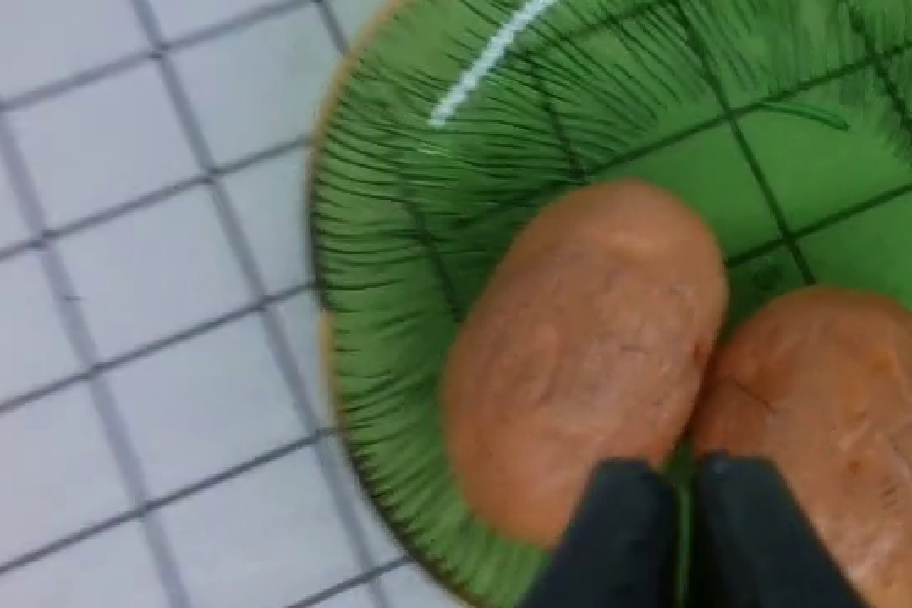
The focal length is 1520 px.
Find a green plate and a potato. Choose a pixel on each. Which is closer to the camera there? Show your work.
Green plate: at (757, 14), depth ≈ 44.8 cm
Potato: at (584, 344), depth ≈ 35.6 cm
Comparison: 35.6 < 44.8
Answer: potato
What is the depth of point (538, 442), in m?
0.35
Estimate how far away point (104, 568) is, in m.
0.40
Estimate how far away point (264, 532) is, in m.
0.40
